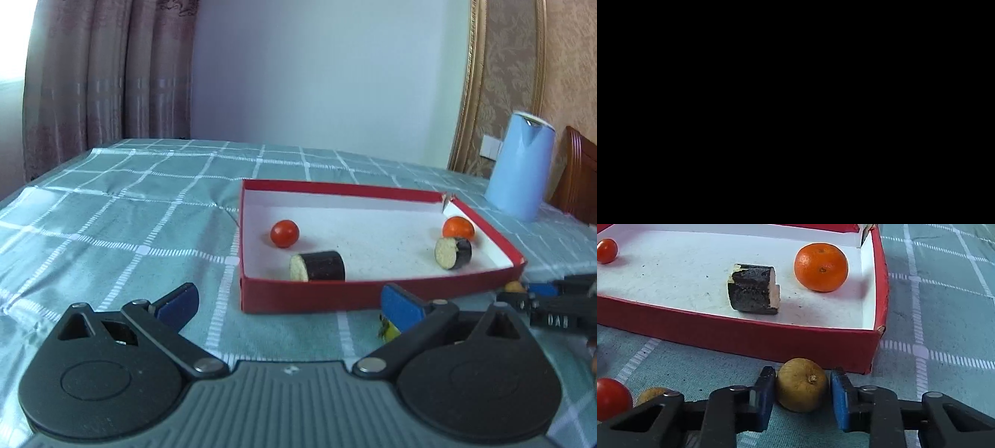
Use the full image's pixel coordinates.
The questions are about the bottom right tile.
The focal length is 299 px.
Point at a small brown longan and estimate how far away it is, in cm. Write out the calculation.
Location: (802, 390)
Edges: (802, 358), (802, 413)
Size in the image = 413 − 358 = 55 px
True size ≈ 2.7 cm
Distance from the camera = focal length × true size ÷ size in the image = 299 × 2.7 ÷ 55 = 14.7 cm
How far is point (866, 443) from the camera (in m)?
0.14
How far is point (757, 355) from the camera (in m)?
0.18
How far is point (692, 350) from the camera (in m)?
0.19
